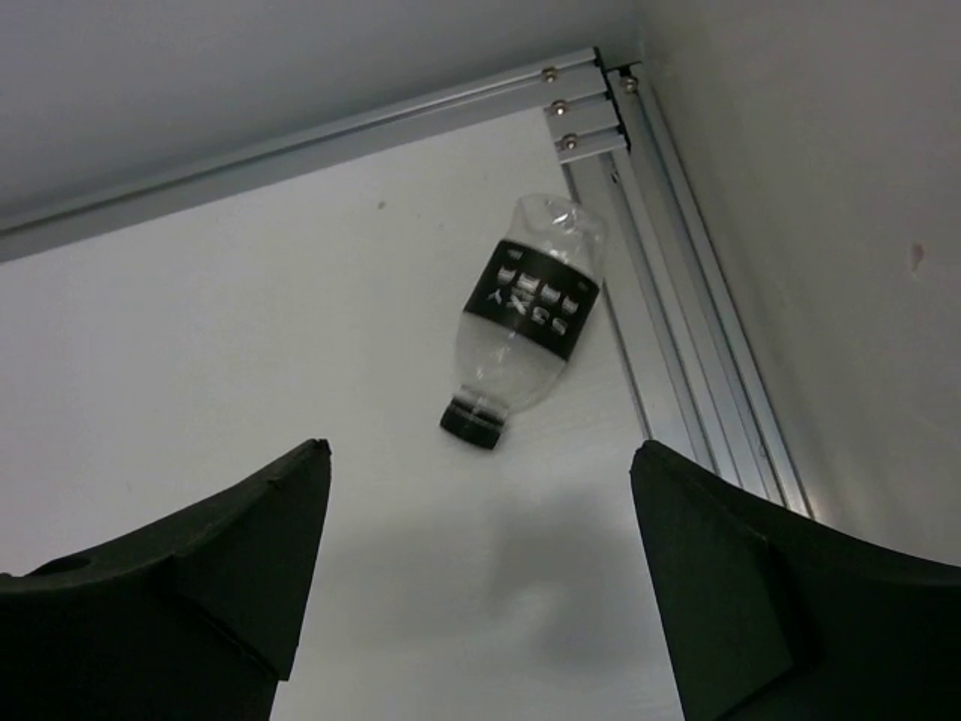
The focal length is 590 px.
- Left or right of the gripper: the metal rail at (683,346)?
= right
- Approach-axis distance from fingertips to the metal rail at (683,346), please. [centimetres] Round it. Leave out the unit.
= 15
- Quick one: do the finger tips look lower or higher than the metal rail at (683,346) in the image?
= lower
